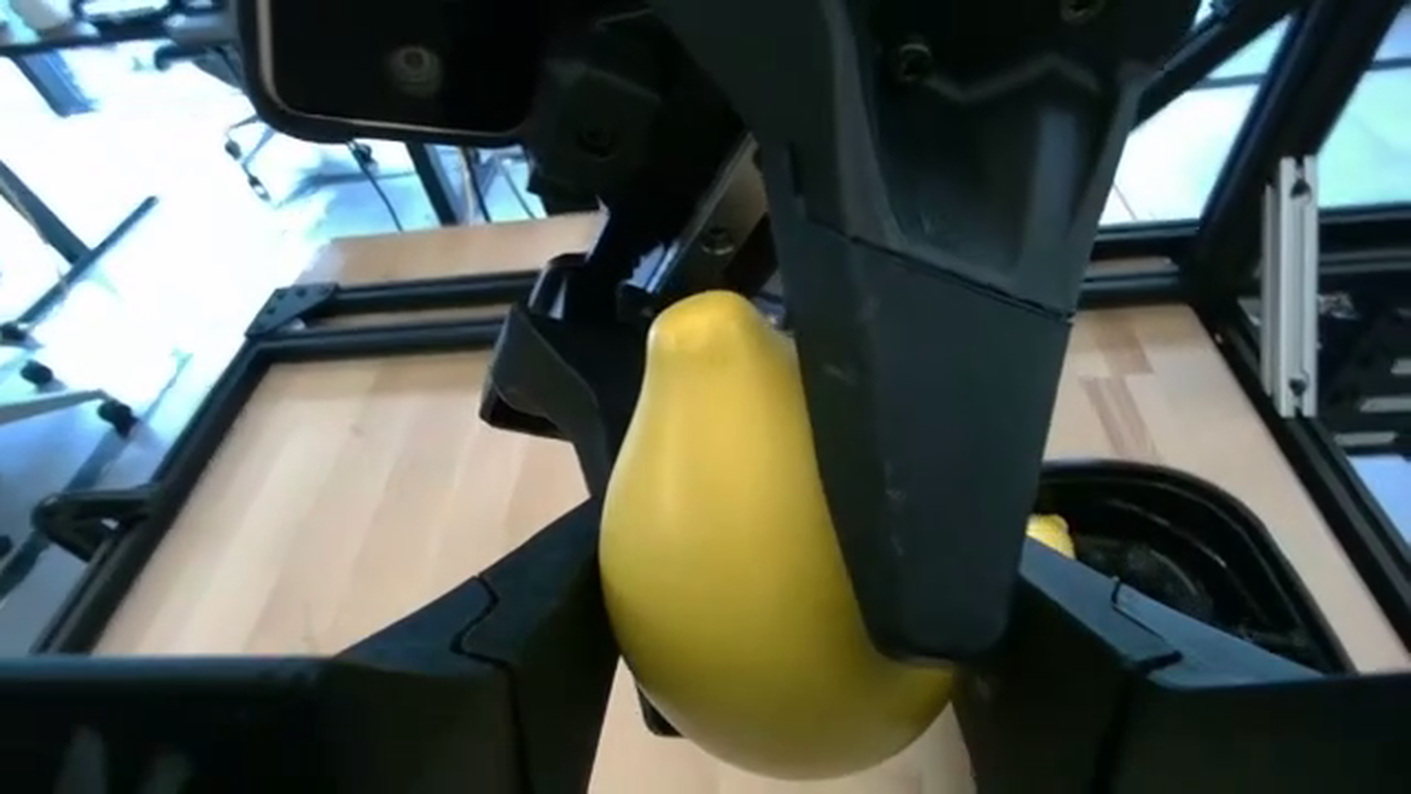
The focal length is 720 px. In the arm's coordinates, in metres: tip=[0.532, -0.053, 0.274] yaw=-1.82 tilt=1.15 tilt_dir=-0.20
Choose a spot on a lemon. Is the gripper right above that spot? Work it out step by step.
Lemon: pixel (750, 554)
Spot straight below the gripper: (778, 527)
Error right in the picture ≈ -0.003 m
Error up in the picture ≈ -0.022 m
Picture right, in the arm's axes = (cos(yaw), sin(yaw)) = (cos(-1.82), sin(-1.82)) = (-0.247, -0.969)
Picture up, in the arm's axes = (-sin(yaw), cos(yaw)) = (0.969, -0.247)
Move = error right × picture right + error up × picture up = -0.003 × (-0.247, -0.969) + (-0.022) × (0.969, -0.247) = (-0.021, 0.008) m
Goal = tip + move = (0.532, -0.053) + (-0.021, 0.008) = (0.511, -0.045) m
Distance to move = √((-0.021)² + 0.008²) = 0.022 m
Lined up (within 0.02 m)? 0.022 ≥ 0.02, so no
